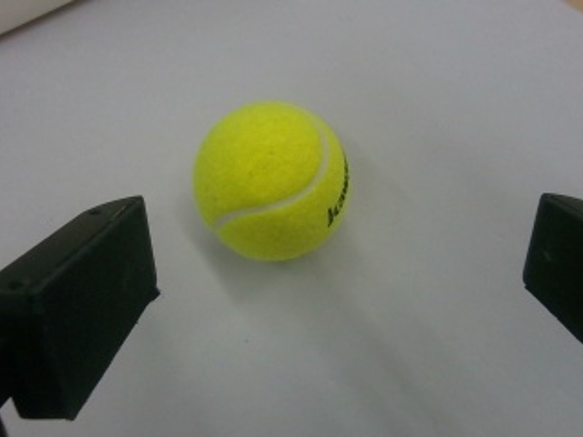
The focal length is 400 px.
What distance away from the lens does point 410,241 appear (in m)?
0.193

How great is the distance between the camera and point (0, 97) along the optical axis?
24.5 centimetres

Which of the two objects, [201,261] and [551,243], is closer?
[551,243]

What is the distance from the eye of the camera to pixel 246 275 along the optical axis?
18.9 cm

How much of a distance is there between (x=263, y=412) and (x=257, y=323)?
0.036 m

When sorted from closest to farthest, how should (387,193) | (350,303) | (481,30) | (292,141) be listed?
(292,141) → (350,303) → (387,193) → (481,30)

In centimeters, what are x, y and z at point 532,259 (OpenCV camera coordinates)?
(5.7, 1.0, 9.0)

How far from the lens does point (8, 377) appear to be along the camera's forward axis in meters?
0.062

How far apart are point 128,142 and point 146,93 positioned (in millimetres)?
37

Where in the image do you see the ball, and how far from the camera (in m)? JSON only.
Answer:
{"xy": [274, 179], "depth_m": 0.141}

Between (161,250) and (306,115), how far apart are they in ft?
0.323

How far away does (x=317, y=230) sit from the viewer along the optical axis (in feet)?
0.509

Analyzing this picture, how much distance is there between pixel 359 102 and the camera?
0.233 metres

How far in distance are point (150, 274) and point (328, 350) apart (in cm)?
10.3

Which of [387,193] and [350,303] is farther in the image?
[387,193]

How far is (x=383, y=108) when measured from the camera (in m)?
0.230

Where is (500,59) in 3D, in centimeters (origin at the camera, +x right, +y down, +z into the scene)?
(13.3, -10.2, 24.4)

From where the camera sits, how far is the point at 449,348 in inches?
6.68
